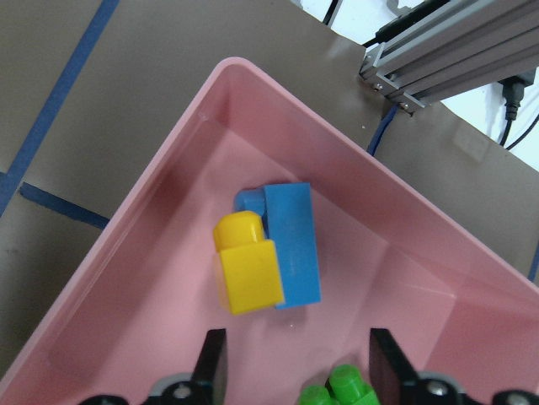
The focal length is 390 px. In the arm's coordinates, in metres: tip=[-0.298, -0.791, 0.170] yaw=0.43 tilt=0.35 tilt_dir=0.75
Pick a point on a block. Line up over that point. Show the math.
Block: at (248, 266)
Going straight down, the gripper lands at: (241, 292)
Offset right in the image ~ 0.005 m
Offset up in the image ~ 0.016 m
Image right, in the arm's axes = (cos(yaw), sin(yaw)) = (cos(0.43), sin(0.43)) = (0.909, 0.417)
Image up, in the arm's axes = (-sin(yaw), cos(yaw)) = (-0.417, 0.909)
Move = offset right * image right + offset up * image up = 0.005 * (0.909, 0.417) + 0.016 * (-0.417, 0.909) = (-0.002, 0.017) m
Target = tip + move = (-0.298, -0.791) + (-0.002, 0.017) = (-0.300, -0.774) m
Distance to move = sqrt((-0.002)**2 + 0.017**2) = 0.017 m
Lined up before moving (within 0.02 m)? 0.017 < 0.02, so yes
